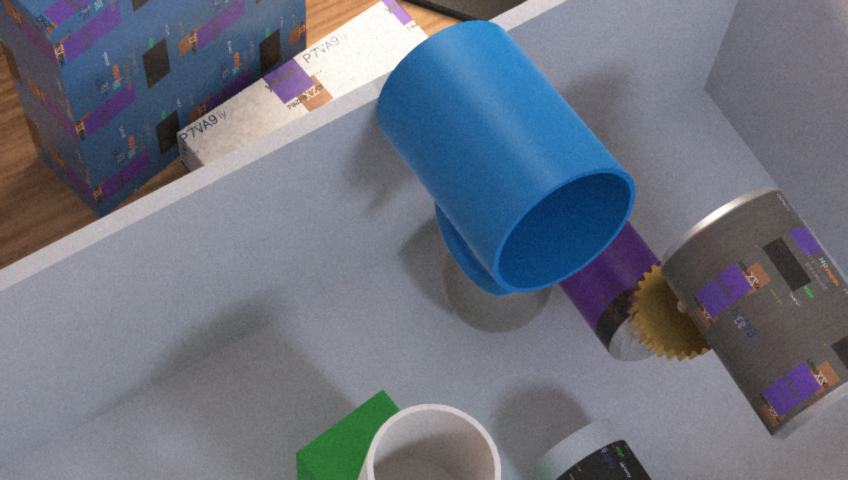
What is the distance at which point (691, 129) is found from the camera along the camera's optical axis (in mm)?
1135

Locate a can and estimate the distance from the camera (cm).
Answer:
(767,308), 86.1 cm

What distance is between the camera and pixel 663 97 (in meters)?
1.12

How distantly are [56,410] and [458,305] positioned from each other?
0.24 metres

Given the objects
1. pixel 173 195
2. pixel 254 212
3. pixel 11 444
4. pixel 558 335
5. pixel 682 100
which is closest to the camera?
pixel 173 195

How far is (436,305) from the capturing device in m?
1.08

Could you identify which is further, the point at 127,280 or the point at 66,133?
the point at 66,133

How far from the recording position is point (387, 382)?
1.05 m

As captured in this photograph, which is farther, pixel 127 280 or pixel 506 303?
pixel 506 303

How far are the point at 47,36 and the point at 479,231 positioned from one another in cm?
24.6

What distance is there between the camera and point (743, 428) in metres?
1.05

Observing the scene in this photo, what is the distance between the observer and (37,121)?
1044mm

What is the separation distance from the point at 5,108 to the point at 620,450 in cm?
44.4

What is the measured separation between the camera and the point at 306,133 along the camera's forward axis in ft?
2.87

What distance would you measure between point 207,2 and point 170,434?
0.25m

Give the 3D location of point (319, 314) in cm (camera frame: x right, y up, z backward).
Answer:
(-6.3, -4.5, -107.0)

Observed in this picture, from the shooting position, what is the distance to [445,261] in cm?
104.3

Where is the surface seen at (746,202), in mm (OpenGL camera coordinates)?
(159, 19, -876)
